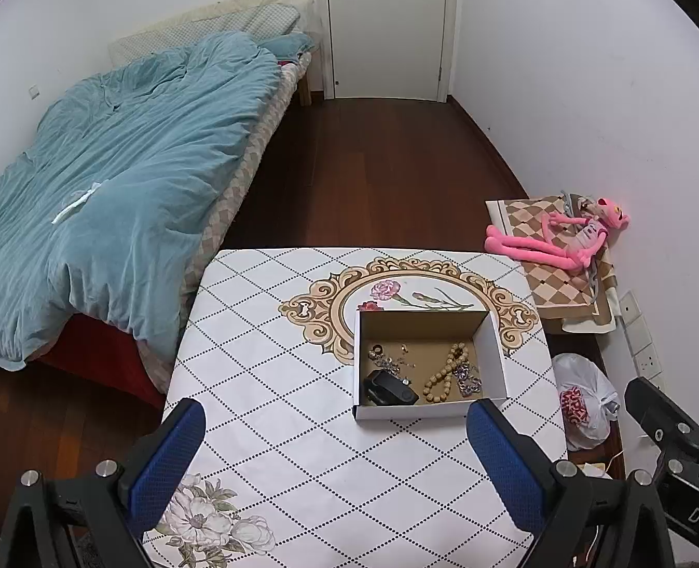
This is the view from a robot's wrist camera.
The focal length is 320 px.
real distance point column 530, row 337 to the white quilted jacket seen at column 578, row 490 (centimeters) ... not in this picture
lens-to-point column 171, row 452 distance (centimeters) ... 7.7
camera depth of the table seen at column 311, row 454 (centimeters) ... 34.3
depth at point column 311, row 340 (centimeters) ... 43.9
